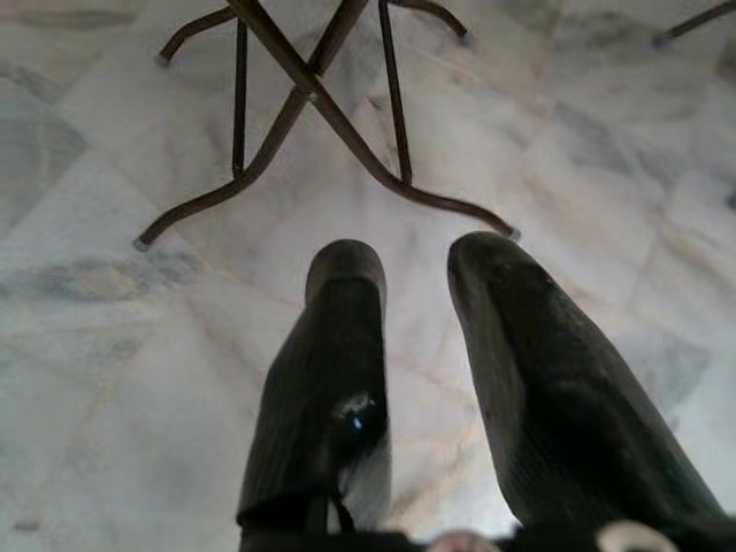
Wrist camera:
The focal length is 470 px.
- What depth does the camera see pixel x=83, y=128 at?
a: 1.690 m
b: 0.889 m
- b: 0.889 m
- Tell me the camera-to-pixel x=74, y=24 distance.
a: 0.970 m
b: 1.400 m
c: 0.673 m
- a: 0.970 m
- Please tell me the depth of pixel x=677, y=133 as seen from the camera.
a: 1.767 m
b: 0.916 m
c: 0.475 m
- b: 0.916 m
